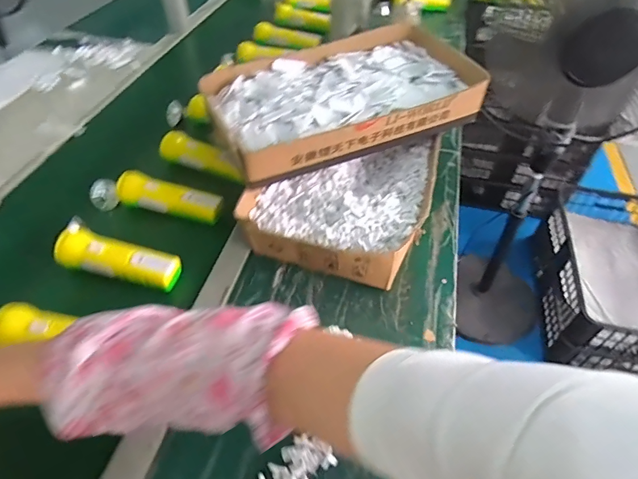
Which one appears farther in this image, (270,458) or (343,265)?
(343,265)

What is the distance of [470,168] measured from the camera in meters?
1.699

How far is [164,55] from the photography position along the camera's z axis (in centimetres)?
104.4

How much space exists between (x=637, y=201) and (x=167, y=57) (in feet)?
5.325

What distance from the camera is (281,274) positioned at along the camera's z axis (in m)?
0.580

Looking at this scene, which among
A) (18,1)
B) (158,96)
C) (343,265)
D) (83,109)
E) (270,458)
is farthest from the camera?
(18,1)

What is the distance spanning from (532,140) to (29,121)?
1.083m

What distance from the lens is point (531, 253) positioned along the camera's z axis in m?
1.574

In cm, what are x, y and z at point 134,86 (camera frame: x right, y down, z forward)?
(-42.7, -35.4, 94.9)

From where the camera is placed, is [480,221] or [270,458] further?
[480,221]

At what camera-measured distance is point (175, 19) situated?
108.5 cm

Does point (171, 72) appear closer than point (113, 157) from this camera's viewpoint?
No

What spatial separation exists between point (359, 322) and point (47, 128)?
0.729 metres

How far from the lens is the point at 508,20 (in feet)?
4.034

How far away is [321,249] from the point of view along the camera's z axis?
1.750ft

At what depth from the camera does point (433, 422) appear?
0.212 metres

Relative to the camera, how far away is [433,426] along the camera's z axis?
21.1 cm

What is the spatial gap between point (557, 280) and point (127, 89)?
4.477ft

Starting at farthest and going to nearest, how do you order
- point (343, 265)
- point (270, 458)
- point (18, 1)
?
point (18, 1)
point (343, 265)
point (270, 458)

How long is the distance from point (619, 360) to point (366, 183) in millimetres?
1016

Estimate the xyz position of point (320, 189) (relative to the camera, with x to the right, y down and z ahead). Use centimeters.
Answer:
(0.2, -7.7, 63.3)

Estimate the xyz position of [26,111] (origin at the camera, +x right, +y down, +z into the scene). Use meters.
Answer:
(-0.593, -0.260, 0.832)

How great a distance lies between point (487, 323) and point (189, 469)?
117.3 centimetres
